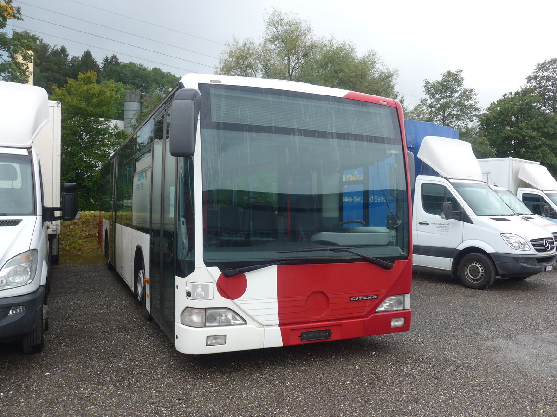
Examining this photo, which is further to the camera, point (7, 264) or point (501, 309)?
point (501, 309)

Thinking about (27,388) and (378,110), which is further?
(378,110)

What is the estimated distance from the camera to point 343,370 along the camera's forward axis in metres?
4.62

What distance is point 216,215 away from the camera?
4102 millimetres

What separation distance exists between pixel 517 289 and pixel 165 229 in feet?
24.6

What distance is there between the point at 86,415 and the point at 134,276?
3.40 meters

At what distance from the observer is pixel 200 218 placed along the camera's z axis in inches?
160

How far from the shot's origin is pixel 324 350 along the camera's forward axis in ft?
17.1

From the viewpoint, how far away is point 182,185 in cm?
415

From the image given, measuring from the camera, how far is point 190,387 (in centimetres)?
416

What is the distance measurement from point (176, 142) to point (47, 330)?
134 inches

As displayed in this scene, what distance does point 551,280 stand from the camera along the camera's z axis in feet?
34.8

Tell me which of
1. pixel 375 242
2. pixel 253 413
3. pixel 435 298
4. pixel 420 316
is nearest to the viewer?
pixel 253 413

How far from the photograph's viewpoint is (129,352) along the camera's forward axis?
16.8 feet

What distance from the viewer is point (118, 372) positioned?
4488 millimetres

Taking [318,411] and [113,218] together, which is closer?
[318,411]

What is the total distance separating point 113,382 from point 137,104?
129 feet

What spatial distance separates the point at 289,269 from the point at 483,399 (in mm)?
1989

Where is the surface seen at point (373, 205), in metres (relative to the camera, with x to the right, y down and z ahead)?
(0.97, -0.03, 4.77)

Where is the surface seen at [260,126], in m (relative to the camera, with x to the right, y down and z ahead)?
(-0.17, -0.76, 4.35)

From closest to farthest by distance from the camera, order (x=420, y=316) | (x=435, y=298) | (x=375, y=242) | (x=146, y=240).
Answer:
1. (x=375, y=242)
2. (x=146, y=240)
3. (x=420, y=316)
4. (x=435, y=298)

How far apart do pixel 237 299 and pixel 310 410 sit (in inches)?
43.1

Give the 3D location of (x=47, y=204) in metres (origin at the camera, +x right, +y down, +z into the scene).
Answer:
(-4.27, -0.07, 8.70)
